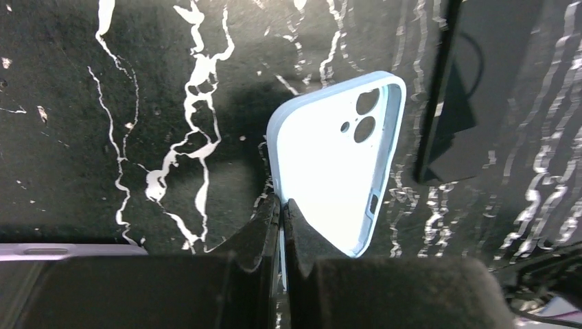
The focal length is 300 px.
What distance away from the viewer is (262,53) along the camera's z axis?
0.529 feet

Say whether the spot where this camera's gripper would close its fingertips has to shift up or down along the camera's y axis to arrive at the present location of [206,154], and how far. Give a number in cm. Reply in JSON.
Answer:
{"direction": "up", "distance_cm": 2.5}

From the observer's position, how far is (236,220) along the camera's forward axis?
20.3cm

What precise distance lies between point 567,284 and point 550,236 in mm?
101

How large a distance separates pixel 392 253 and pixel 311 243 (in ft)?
0.734

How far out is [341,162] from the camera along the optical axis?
0.159 meters

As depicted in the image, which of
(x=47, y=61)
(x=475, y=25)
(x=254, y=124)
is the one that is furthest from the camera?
(x=475, y=25)

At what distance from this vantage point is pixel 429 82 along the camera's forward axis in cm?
20.8

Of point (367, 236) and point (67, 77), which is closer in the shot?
point (67, 77)

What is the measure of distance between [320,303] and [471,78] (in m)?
0.243

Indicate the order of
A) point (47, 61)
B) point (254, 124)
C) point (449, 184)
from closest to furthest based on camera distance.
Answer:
point (47, 61)
point (254, 124)
point (449, 184)

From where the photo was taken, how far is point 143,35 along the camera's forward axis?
140 millimetres

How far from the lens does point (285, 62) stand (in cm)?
16.8

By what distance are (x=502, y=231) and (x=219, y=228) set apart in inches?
12.52

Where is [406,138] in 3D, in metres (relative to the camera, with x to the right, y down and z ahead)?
(0.091, -0.022, 0.222)

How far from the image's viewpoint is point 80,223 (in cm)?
16.8

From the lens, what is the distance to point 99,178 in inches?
6.33

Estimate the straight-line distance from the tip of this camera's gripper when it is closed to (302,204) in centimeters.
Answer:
1.6

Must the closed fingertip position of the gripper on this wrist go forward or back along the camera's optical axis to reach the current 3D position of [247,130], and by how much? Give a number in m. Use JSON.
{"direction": "forward", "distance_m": 0.028}

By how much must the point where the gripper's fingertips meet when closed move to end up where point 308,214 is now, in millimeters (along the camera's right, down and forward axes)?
(15, 9, 19)

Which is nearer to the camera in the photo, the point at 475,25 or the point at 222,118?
the point at 222,118

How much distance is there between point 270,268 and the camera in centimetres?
8.2

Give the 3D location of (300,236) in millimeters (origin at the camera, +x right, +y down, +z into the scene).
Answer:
(4, 21, 91)

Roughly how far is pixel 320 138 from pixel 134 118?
9.7cm

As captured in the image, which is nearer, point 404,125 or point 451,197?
point 404,125

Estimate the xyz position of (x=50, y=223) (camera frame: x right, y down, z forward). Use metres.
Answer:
(-0.130, 0.031, 0.162)

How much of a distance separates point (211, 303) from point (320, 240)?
59 millimetres
